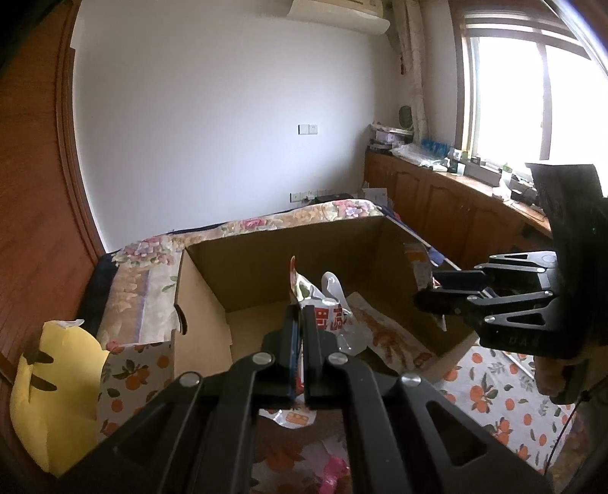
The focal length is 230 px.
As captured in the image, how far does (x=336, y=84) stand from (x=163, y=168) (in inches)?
62.38

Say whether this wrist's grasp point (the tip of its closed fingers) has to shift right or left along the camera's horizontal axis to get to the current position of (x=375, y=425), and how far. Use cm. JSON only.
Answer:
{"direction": "right", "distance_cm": 1.9}

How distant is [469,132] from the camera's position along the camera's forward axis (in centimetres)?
135.8

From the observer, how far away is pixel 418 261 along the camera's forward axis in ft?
0.537

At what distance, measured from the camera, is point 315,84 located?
1.571 meters

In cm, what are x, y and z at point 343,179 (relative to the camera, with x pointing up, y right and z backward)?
(69.6, 39.1, -213.1)

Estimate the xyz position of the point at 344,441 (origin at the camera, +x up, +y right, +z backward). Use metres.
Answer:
(-0.201, 0.045, -0.186)

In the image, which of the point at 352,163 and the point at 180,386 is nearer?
the point at 180,386

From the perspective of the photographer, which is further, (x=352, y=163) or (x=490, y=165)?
(x=352, y=163)

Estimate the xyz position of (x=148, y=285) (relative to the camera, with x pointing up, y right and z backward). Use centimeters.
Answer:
(-12.5, -57.1, -72.7)

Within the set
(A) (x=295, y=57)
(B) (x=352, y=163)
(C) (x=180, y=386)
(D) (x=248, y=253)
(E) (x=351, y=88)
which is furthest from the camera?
(B) (x=352, y=163)

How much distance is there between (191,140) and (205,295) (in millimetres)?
1669

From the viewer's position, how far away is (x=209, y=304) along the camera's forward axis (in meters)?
0.283

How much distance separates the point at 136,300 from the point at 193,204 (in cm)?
128.5

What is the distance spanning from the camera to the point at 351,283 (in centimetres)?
40.5

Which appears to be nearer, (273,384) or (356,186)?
(273,384)

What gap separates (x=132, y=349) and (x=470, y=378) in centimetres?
49.6

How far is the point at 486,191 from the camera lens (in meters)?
1.081

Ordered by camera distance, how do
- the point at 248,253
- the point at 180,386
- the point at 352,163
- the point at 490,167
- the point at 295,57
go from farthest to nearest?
the point at 352,163 > the point at 295,57 > the point at 490,167 > the point at 248,253 > the point at 180,386

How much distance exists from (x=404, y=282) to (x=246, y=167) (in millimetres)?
1721

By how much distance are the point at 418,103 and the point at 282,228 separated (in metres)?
2.009

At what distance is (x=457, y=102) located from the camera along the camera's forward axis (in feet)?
4.180

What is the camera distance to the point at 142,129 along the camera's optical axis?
127.4 cm

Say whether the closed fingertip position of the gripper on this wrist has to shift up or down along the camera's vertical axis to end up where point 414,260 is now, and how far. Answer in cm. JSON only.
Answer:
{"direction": "up", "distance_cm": 2.8}

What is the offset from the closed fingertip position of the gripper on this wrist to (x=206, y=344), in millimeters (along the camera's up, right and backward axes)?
(-63, -101, -91)

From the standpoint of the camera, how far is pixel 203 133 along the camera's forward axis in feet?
4.912

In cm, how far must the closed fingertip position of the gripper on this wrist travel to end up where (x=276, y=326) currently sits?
21.4
